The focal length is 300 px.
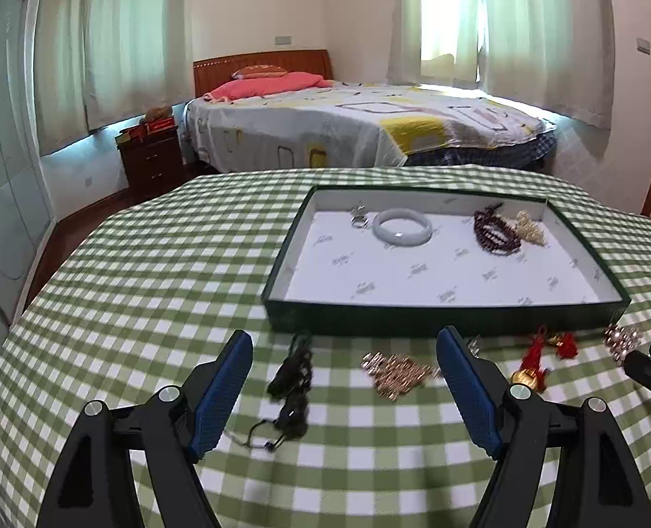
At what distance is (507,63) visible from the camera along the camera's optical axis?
1.184m

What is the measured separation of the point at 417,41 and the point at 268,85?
1124mm

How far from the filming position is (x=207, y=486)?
0.416 feet

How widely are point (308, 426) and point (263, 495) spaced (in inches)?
2.12

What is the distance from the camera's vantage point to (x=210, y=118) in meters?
1.446

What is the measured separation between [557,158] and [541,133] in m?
0.310

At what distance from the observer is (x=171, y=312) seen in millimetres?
247

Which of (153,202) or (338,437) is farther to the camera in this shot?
(153,202)

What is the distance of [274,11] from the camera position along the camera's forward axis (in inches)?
76.04

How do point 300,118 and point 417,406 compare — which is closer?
point 417,406

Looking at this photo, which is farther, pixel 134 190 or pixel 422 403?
pixel 134 190

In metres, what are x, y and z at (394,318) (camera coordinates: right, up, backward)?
(0.047, -0.038, -0.197)

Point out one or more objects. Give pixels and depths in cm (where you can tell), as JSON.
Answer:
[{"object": "pale jade bangle", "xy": [402, 226]}, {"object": "black beaded cord bracelet", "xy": [293, 383]}, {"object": "green-and-white checked tablecloth", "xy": [149, 272], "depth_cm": 30.0}]

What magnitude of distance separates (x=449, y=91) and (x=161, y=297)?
2.058m

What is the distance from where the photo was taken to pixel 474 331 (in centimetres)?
19.7

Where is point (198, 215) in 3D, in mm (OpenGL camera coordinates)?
(-191, 72, -409)

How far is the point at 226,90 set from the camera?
1779 millimetres

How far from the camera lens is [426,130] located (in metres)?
0.631
